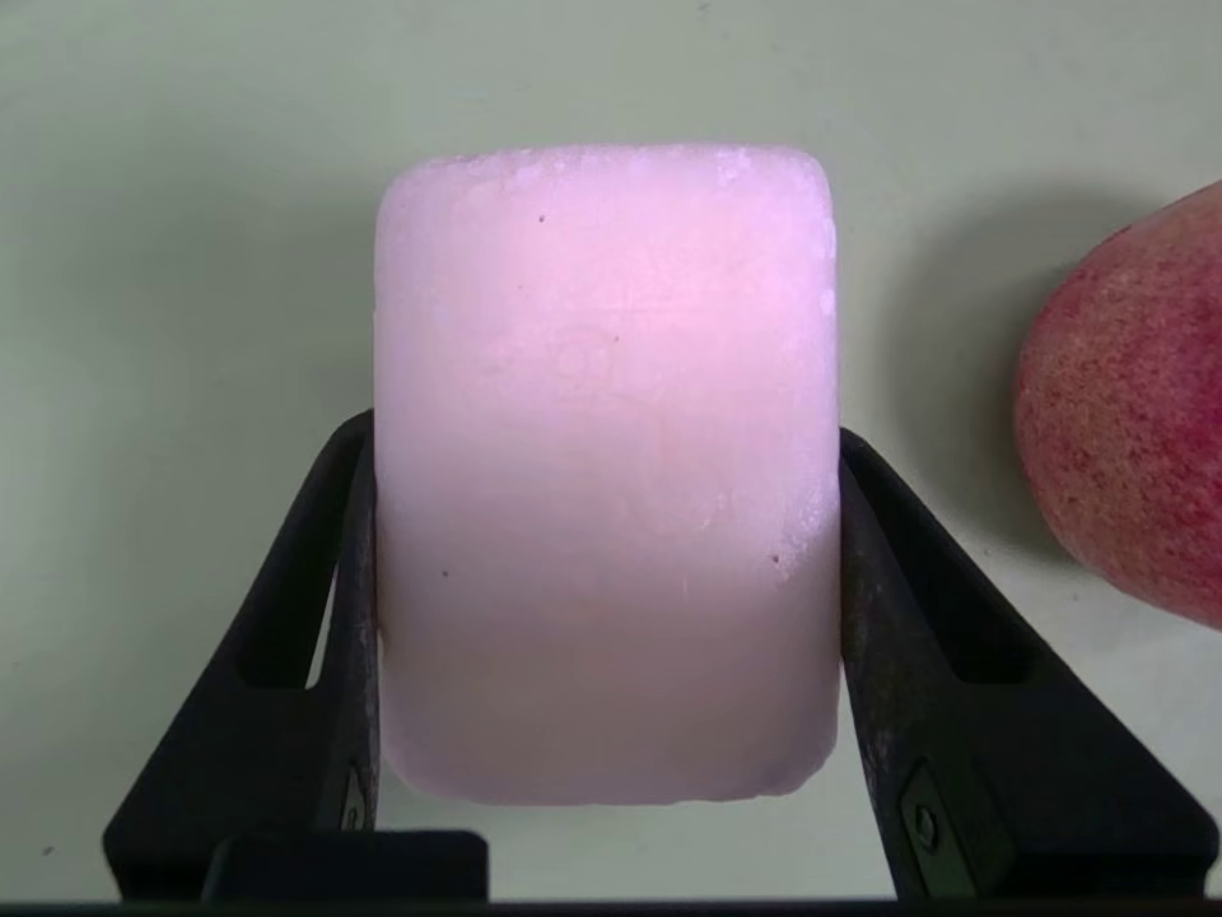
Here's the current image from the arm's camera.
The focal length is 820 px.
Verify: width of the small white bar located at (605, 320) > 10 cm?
no
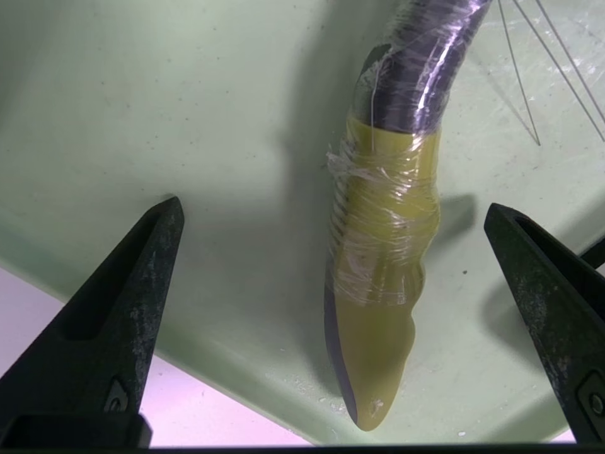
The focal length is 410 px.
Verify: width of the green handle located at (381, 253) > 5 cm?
no
